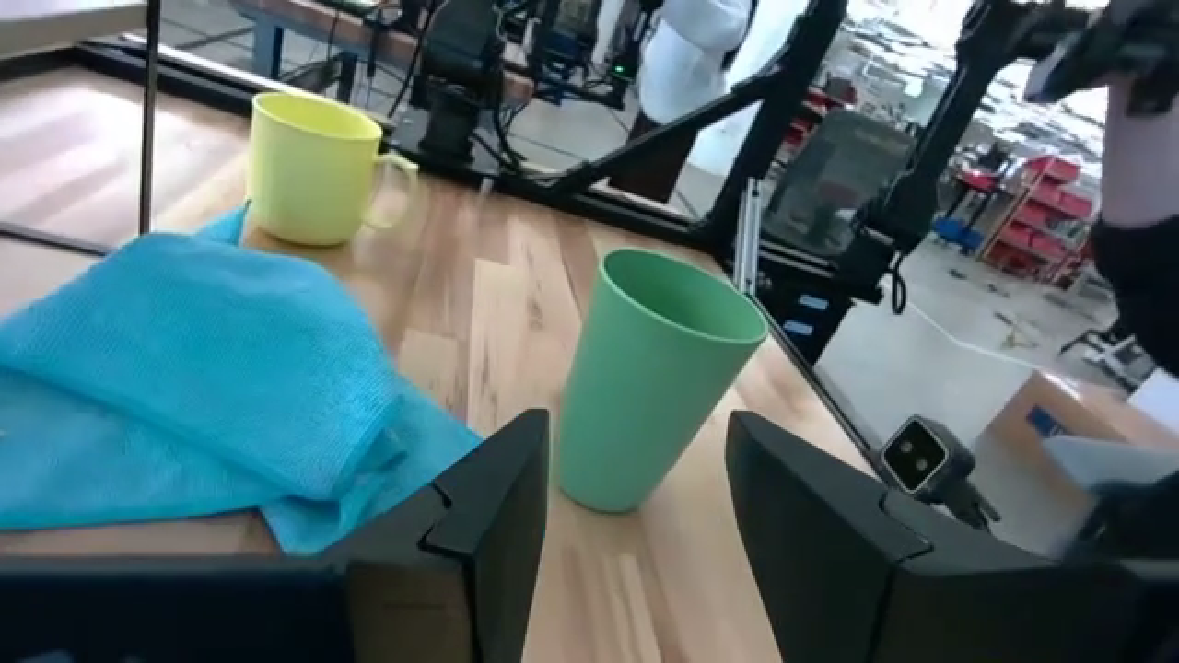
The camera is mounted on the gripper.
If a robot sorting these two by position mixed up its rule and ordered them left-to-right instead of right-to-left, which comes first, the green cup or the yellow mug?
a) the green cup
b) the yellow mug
b

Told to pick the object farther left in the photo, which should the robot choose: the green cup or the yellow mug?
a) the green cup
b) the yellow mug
b

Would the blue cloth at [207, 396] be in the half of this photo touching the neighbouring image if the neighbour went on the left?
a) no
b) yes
b

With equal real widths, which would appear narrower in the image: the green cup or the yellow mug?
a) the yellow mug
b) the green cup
a

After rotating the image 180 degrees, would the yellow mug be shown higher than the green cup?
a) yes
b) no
b

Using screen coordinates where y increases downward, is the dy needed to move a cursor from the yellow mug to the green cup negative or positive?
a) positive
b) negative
a

